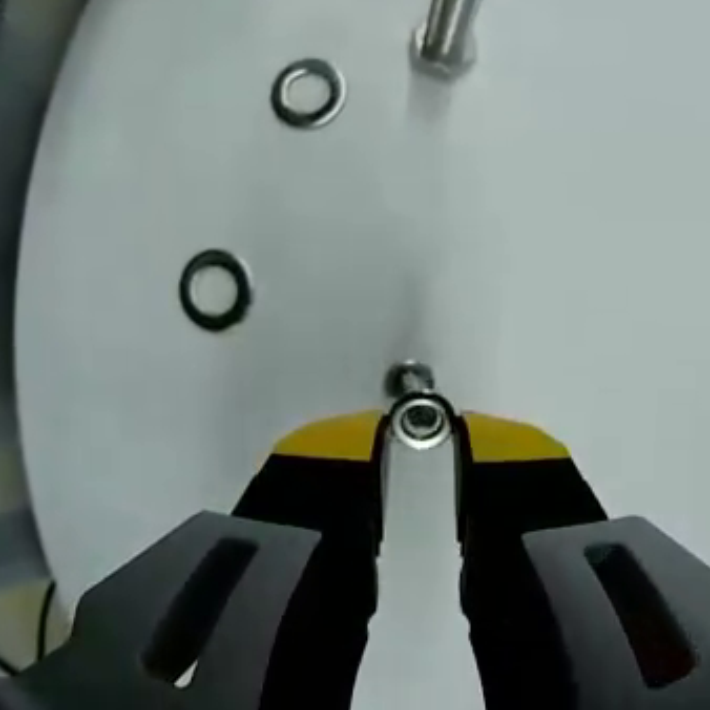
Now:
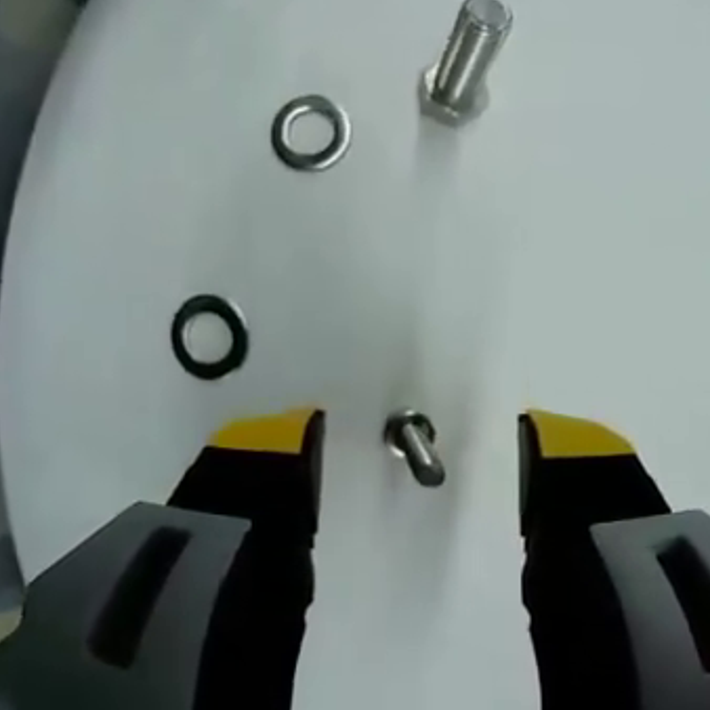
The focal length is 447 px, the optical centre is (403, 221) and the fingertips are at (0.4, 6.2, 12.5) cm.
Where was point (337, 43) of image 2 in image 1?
[330, 9]
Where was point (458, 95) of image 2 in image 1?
[447, 50]
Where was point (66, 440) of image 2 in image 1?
[83, 401]
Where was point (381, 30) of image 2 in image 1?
out of view
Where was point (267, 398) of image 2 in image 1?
[273, 349]
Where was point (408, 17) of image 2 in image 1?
out of view
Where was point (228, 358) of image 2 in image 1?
[234, 310]
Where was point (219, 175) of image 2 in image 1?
[223, 138]
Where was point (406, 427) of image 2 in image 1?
[406, 376]
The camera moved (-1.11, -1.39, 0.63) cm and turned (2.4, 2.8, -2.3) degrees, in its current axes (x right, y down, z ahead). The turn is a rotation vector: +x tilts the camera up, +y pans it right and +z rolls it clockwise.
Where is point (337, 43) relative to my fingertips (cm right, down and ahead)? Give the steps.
In image 1: (330, 9)
Lens distortion: too large to triangulate
Depth by eye ≈ 20.3 cm
Right of the camera ≈ -3.2 cm
Down from the camera ≈ -8.6 cm
From the fingertips = (right, down, depth) - fingertips = (-3.2, -8.6, 20.3) - (0.4, 6.2, 12.5) = (-3.6, -14.8, 7.8) cm
Between the fingers? no
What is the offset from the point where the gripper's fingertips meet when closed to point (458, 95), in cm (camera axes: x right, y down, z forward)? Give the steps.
In image 1: (447, 50)
Lens distortion: small
Corrected for the turn = (447, 50) rotated by (-2.4, -2.8, 2.3) degrees = (431, 73)
Shift in x = 431 - 458 = -27 px
Pixels from centre = 431 - 403 = 28 px
Depth = (focal length * move right - pixels from centre * move ahead) / shift = (447 * (-1.11) - 28 * 0.63) / (-27) = (-496.17 - 17.64) / (-27) = -513.81 / (-27) = 19.0 cm
Right of the camera ≈ 2.4 cm
Down from the camera ≈ -5.5 cm
From the fingertips = (right, down, depth) - fingertips = (2.4, -5.5, 19.0) - (0.4, 6.2, 12.5) = (2.0, -11.7, 6.5) cm
Between the fingers? no
